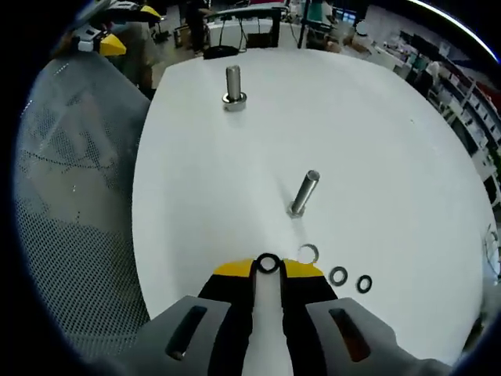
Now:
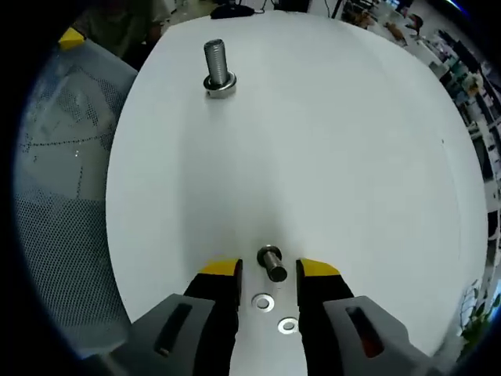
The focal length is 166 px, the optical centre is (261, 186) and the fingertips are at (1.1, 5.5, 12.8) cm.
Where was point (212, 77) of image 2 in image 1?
[229, 94]
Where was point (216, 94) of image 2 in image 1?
[234, 107]
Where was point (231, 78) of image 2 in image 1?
[243, 96]
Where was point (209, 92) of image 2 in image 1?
[227, 107]
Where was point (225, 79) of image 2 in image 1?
[239, 96]
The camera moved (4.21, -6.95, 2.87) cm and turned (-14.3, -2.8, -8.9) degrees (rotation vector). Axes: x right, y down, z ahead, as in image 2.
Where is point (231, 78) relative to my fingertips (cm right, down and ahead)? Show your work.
Same point in image 1: (243, 96)
Lens distortion: significant, but it mostly cancels in the depth
With the camera's turn undone = (243, 96) rotated by (14.3, 2.8, 8.9) degrees = (269, 31)
Shift in y = 31 − 78 = -47 px
Pixels from centre = 31 − 186 = -155 px
Depth = (focal length × move down − pixels from centre × move ahead) / shift = (166 × (-6.95) − (-155) × 2.87) / (-47) = (-1153.7 − (-444.85)) / (-47) = -708.85 / (-47) = 15.1 cm
Right of the camera ≈ -3.2 cm
Down from the camera ≈ -11.9 cm
From the fingertips = (right, down, depth) − fingertips = (-3.2, -11.9, 15.1) − (1.1, 5.5, 12.8) = (-4.3, -17.4, 2.3) cm
If I closed now, would that point be between the fingertips? no
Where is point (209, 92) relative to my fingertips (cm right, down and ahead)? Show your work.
Same point in image 1: (227, 107)
Lens distortion: significant, but it mostly cancels in the depth
With the camera's turn undone = (227, 107) rotated by (14.3, 2.8, 8.9) degrees = (248, 44)
Shift in y = 44 − 92 = -48 px
Pixels from centre = 44 − 186 = -142 px
Depth = (focal length × move down − pixels from centre × move ahead) / shift = (166 × (-6.95) − (-142) × 2.87) / (-48) = (-1153.7 − (-407.54)) / (-48) = -746.16 / (-48) = 15.5 cm
Right of the camera ≈ -5.7 cm
Down from the camera ≈ -10.4 cm
From the fingertips = (right, down, depth) − fingertips = (-5.7, -10.4, 15.5) − (1.1, 5.5, 12.8) = (-6.8, -15.9, 2.7) cm
If I closed now, would that point be between the fingertips? no
